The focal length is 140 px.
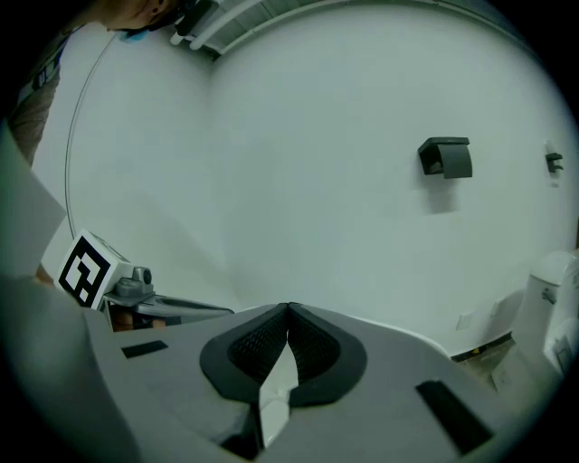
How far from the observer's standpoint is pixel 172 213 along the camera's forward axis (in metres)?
0.577

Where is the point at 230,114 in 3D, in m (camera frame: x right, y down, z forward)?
(-0.383, -0.758, 0.672)

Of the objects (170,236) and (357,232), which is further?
(170,236)

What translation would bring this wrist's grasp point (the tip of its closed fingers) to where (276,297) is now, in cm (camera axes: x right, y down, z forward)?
(-6.7, 29.2, 58.6)

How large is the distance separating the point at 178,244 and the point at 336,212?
77.4 centimetres

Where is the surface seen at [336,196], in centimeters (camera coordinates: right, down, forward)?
(17.6, -13.8, 50.1)

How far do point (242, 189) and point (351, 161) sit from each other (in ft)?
1.781

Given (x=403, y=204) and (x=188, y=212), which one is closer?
(x=403, y=204)

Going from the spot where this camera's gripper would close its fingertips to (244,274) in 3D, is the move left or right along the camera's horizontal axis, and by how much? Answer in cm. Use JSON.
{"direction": "left", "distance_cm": 26.2}

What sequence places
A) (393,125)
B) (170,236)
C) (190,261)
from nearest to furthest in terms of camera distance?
(393,125) → (170,236) → (190,261)

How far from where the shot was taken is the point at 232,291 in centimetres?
82.8

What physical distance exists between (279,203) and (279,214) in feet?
0.161

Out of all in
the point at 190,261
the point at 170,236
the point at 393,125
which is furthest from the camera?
the point at 190,261

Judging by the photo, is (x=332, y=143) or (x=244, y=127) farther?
(x=244, y=127)

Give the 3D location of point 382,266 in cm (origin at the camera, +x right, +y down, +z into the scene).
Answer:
(35.1, 12.9, 45.8)

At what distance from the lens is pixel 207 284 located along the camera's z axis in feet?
2.283

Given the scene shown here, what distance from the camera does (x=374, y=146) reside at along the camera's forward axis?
0.410 meters

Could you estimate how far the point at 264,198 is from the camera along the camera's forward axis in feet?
2.093

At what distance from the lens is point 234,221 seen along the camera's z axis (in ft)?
2.436

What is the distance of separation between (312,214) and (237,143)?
1.959 ft

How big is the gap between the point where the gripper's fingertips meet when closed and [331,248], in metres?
0.462

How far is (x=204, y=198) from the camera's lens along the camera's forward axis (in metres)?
0.753

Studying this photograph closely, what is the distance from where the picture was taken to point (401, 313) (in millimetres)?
435

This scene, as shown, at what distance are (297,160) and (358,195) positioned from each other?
293mm

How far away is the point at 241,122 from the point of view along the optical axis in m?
0.643

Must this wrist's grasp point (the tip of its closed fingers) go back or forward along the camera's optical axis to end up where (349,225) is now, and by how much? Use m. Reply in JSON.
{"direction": "forward", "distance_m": 0.388}

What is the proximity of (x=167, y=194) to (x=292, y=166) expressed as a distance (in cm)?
65.4
